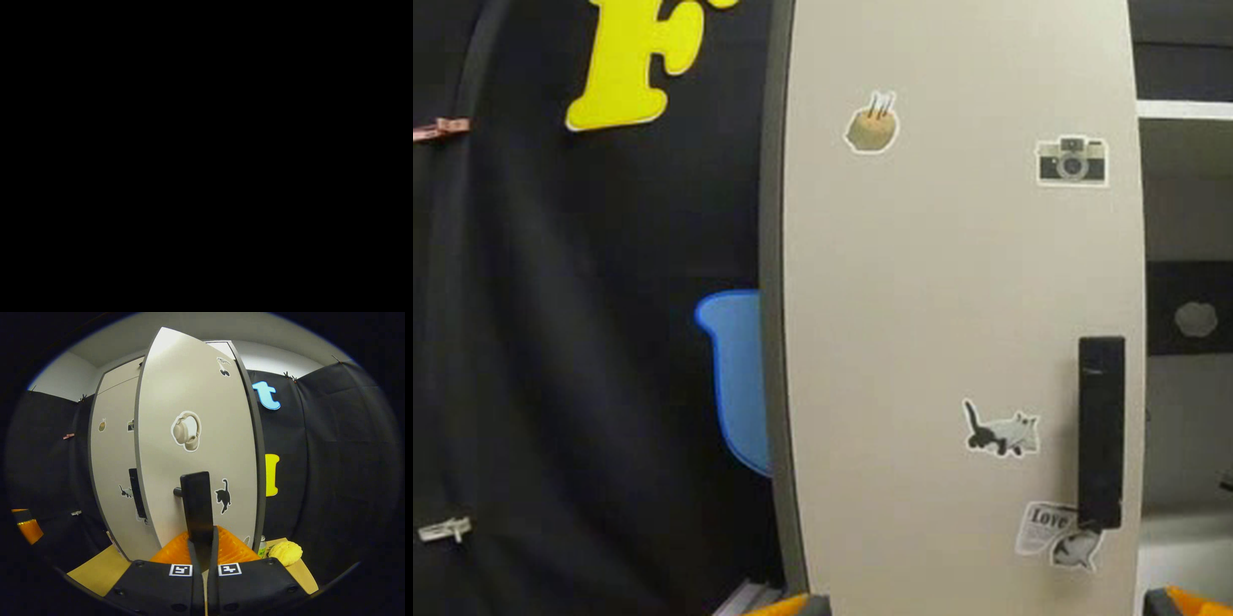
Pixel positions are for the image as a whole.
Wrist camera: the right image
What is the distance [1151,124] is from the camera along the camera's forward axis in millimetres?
419

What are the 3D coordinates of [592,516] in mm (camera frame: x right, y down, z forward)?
(-402, 382, 975)

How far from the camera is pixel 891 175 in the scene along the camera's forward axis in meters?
0.432

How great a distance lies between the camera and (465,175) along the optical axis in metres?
0.964

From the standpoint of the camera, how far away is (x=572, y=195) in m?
0.963

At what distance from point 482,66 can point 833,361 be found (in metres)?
0.974

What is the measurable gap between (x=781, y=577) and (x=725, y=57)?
0.891 meters

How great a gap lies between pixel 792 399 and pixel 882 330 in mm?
89

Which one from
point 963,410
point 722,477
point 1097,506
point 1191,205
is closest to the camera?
point 1097,506

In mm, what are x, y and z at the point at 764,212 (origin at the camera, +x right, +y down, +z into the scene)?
(-43, -77, 457)

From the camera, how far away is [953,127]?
1.376 ft

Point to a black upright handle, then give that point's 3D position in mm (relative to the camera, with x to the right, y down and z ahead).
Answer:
(1101, 430), at (169, 88, 362)

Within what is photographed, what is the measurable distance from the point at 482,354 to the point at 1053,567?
93.7cm

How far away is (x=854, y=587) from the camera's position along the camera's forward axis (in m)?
0.455

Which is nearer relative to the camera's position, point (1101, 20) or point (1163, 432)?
point (1101, 20)

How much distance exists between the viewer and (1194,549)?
539 millimetres

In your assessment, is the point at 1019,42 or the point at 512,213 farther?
the point at 512,213

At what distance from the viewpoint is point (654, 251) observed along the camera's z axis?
3.067 feet
